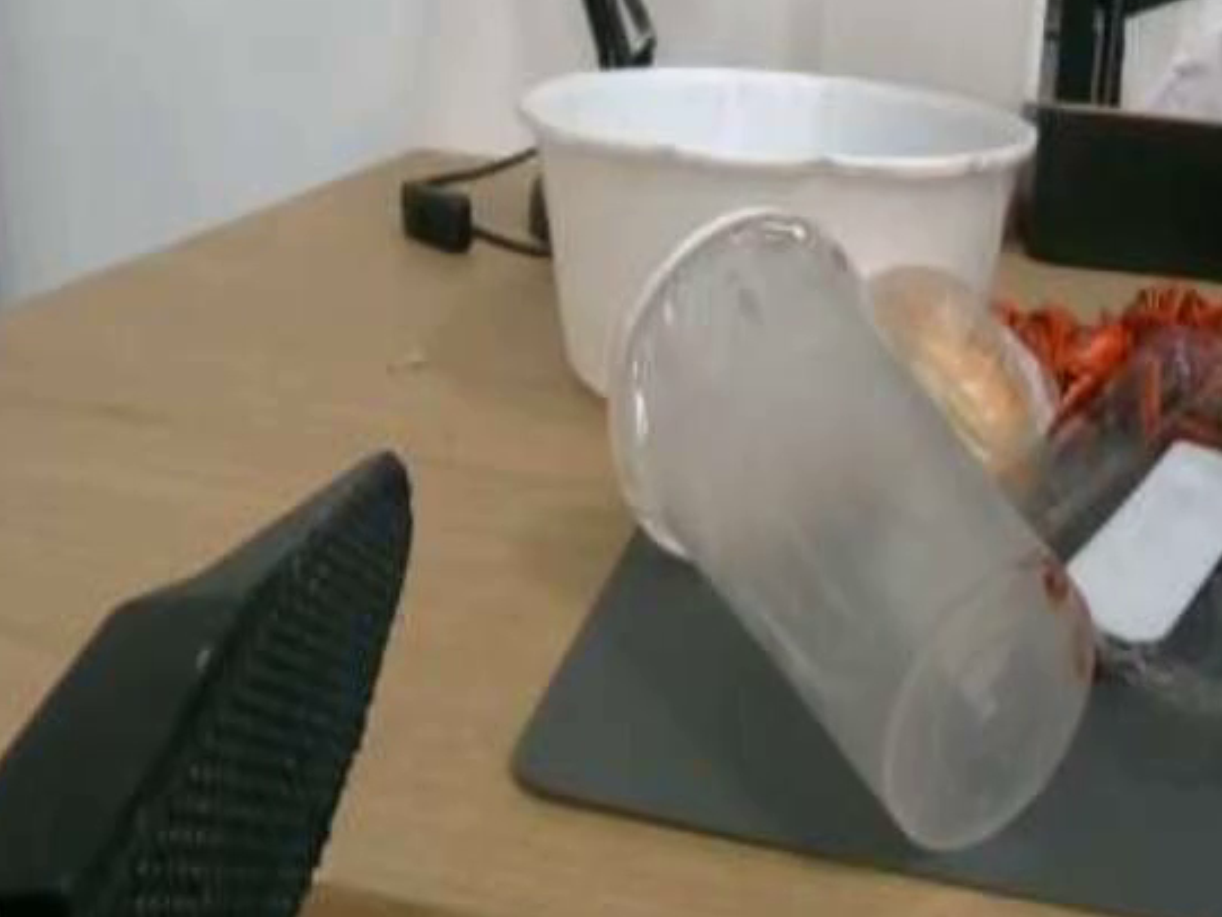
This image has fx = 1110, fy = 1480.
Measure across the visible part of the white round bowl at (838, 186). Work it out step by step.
Actual size ≈ 18.8 cm
Edges: (555, 239), (1030, 151)
Size in pixels = sqrt((1030 - 555)^2 + (239 - 151)^2) = 483 px
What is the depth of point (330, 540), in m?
0.10
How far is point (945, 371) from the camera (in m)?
0.35
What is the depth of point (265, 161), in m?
0.92
